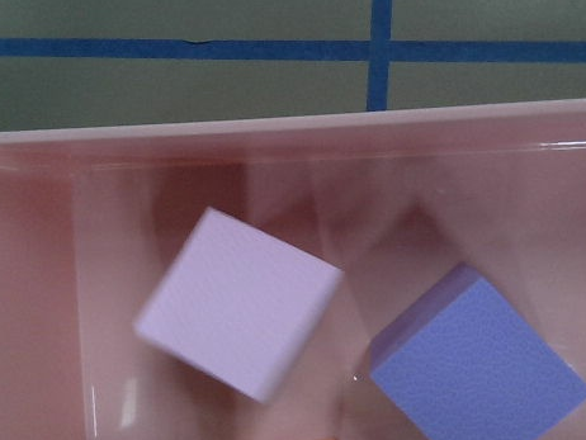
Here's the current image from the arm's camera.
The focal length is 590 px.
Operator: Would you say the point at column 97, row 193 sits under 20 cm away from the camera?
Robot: No.
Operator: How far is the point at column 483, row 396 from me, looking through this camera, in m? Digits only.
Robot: 0.236
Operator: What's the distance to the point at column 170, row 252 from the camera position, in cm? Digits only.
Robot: 31.5
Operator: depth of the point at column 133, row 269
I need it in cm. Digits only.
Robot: 31.9
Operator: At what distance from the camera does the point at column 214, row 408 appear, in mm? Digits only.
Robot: 317
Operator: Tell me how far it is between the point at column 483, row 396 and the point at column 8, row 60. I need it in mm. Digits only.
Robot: 299
